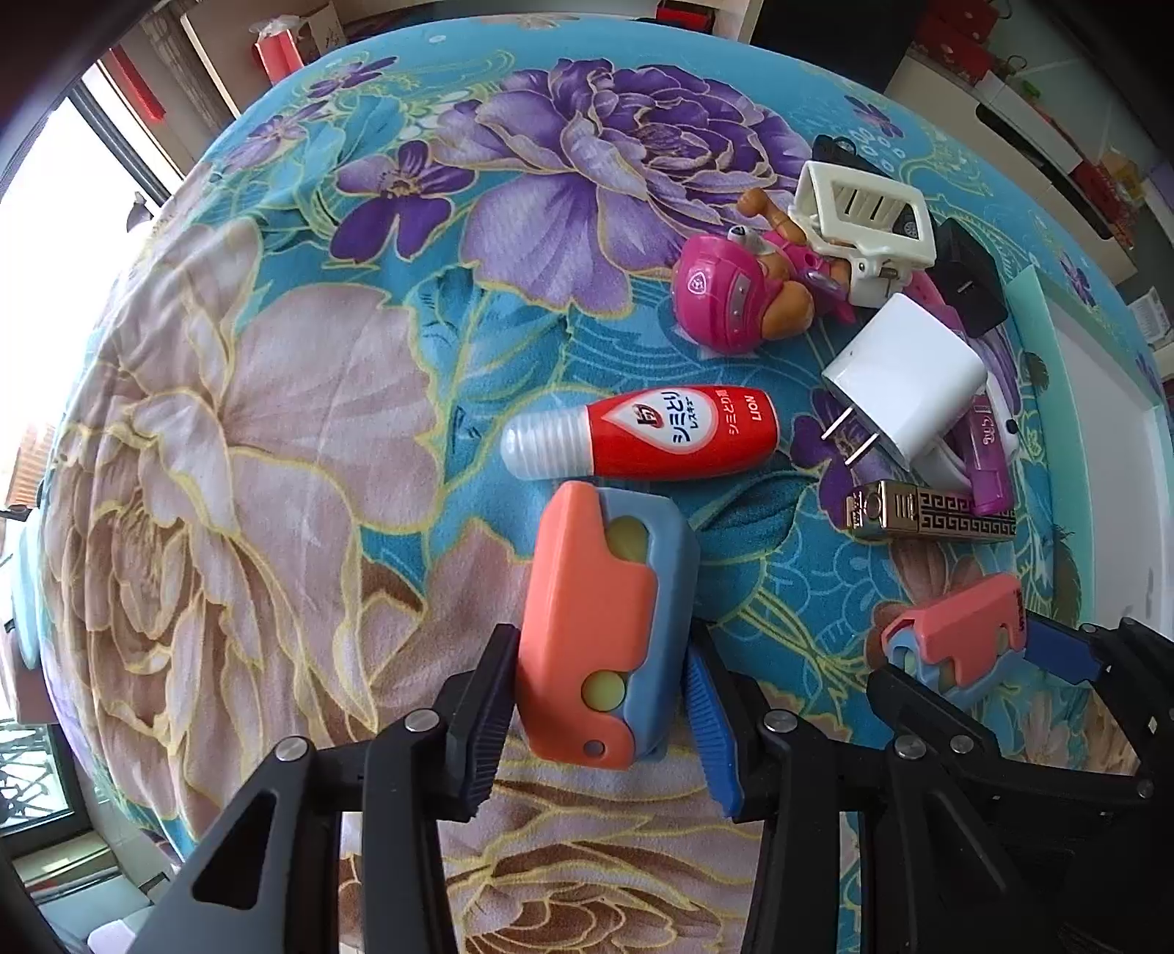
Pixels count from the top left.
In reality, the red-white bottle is two centimetres wide.
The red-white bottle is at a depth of eleven centimetres.
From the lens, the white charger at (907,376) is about eleven centimetres away.
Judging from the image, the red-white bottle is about eight centimetres long.
